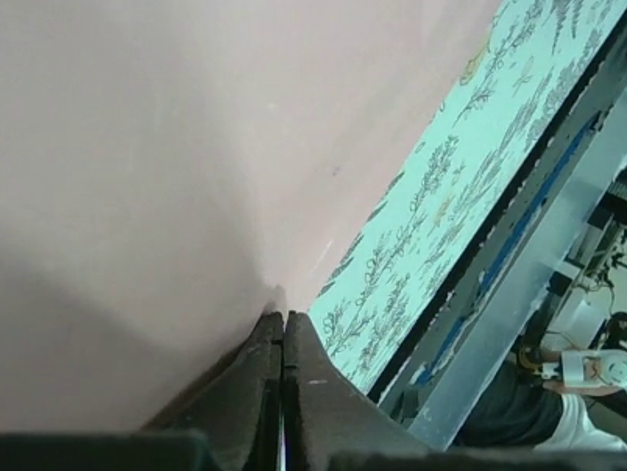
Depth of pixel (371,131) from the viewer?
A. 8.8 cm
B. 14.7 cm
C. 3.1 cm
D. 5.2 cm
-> B
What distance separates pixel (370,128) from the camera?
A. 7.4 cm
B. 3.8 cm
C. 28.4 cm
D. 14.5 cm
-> D
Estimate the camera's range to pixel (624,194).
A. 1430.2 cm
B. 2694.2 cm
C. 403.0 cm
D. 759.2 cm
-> C
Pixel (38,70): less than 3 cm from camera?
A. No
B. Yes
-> A
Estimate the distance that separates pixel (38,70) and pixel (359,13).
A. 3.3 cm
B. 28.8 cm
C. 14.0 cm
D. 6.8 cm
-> D
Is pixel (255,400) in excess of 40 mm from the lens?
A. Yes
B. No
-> A
